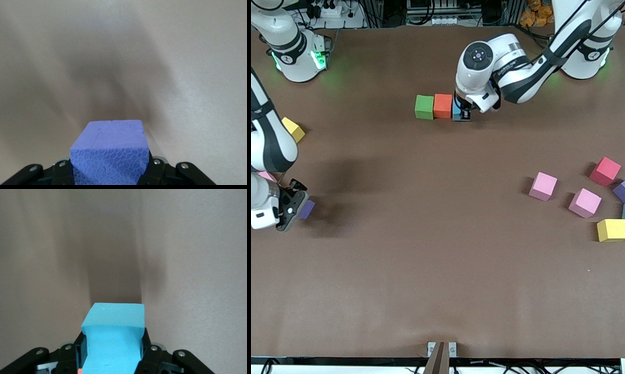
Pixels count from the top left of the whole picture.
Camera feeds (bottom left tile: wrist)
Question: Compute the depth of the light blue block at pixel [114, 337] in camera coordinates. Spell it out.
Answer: Thirteen centimetres.

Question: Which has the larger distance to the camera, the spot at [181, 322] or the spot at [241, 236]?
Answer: The spot at [181, 322].

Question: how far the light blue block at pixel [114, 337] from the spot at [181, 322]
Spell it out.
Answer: Ten centimetres.

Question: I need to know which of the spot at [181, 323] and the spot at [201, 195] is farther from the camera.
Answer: The spot at [181, 323].

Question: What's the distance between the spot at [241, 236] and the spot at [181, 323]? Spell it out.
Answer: Twelve centimetres.

